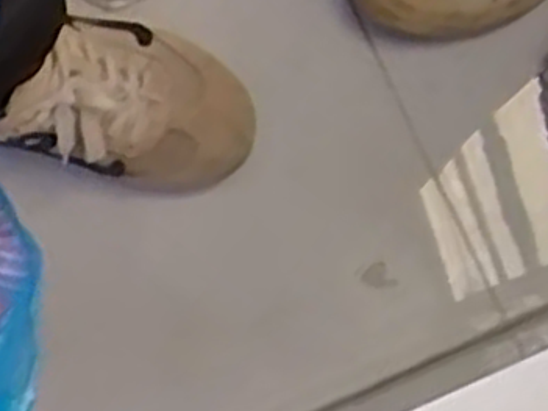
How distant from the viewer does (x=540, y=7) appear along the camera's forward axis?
71.6 centimetres

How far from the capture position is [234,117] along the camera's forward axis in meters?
0.666

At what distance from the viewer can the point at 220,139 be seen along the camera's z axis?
0.673 meters

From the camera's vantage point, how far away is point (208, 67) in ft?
2.186

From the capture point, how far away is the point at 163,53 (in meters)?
0.670
